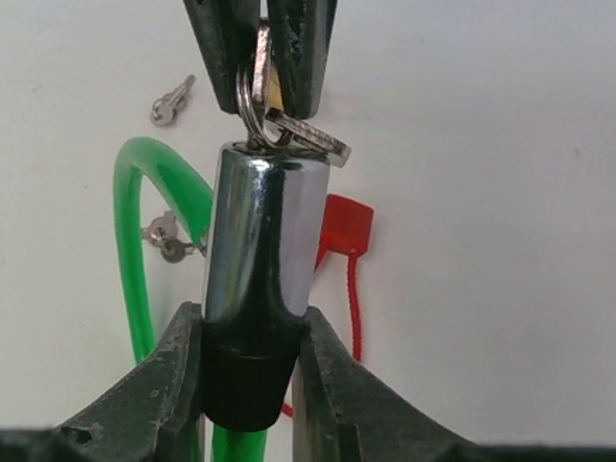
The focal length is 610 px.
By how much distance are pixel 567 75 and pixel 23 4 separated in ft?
1.460

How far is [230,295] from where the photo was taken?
0.116 m

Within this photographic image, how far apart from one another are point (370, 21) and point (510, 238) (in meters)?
0.202

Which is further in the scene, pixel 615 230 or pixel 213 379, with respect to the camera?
pixel 615 230

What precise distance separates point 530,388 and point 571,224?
143mm

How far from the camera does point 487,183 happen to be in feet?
1.531

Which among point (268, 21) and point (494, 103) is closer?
point (268, 21)

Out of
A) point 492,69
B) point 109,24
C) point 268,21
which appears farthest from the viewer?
point 492,69

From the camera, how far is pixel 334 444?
0.079m

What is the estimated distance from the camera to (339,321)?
1.233 feet

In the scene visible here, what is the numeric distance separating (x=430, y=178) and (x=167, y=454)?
1.307 feet

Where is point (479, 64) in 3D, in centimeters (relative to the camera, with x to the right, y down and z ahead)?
(14.1, -13.8, 51.9)

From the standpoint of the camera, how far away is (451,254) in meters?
0.428

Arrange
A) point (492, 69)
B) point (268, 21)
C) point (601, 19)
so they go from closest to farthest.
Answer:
point (268, 21)
point (492, 69)
point (601, 19)

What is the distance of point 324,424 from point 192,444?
0.025 metres

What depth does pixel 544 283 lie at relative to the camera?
0.447 meters

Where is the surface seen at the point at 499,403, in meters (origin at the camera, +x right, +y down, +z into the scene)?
(0.122, 0.111, 0.394)

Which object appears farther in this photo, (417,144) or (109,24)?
(417,144)

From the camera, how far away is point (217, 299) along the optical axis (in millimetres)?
118

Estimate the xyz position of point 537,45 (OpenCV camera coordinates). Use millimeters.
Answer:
(201, -163, 556)

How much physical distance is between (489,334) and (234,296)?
0.331 m

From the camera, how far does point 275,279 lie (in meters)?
0.115

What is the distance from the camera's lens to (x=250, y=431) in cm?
12.4
